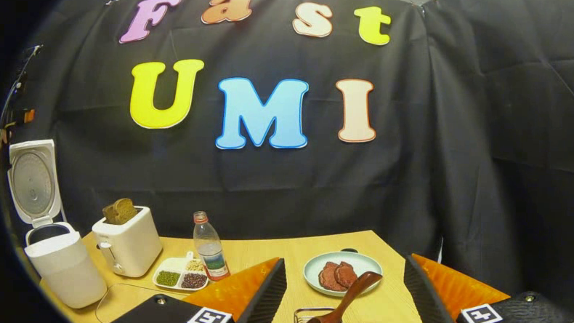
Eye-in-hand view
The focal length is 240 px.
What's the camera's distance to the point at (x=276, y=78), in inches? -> 34.3 inches.
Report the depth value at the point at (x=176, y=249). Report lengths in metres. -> 0.665 metres.
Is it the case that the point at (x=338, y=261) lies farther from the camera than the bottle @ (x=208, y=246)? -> Yes.
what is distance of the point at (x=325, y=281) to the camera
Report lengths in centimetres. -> 48.4 centimetres.
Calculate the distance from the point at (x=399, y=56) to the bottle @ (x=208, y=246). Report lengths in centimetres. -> 114.0 centimetres.
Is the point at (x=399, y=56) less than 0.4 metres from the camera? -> No.
